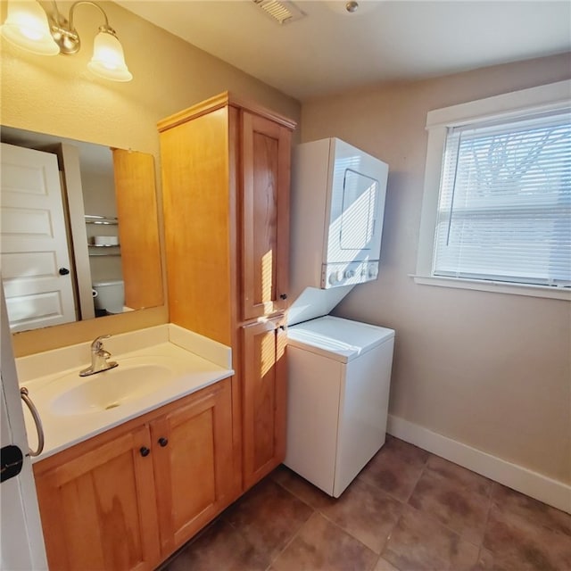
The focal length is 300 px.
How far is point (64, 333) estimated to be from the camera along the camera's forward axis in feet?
4.41

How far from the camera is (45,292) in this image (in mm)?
1266

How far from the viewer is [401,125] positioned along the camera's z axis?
196 cm

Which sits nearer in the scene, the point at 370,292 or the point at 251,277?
the point at 251,277

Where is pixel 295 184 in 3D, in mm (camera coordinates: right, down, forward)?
(57, -566, 1658)

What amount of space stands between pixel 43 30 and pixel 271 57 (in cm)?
110

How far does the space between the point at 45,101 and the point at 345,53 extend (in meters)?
1.48

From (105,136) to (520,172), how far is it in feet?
7.03

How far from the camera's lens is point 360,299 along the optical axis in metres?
2.28

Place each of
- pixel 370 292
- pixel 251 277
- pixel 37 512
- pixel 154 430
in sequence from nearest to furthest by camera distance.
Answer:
pixel 37 512, pixel 154 430, pixel 251 277, pixel 370 292

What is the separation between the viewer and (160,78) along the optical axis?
1.51 m

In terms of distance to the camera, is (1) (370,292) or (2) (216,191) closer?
(2) (216,191)

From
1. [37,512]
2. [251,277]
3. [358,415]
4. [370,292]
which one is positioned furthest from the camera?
[370,292]

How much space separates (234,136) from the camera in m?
1.28

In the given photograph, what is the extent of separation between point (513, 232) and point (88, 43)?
2.30 m

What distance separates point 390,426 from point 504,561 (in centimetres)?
92

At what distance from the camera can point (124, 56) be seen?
54.2 inches

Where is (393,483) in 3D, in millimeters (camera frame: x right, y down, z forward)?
(660, 1213, 1822)

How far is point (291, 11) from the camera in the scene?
133 cm

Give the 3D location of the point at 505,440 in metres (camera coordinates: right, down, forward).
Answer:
(1.33, 0.94, 1.80)

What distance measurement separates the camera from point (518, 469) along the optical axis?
1762 mm

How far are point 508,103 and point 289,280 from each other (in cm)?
152
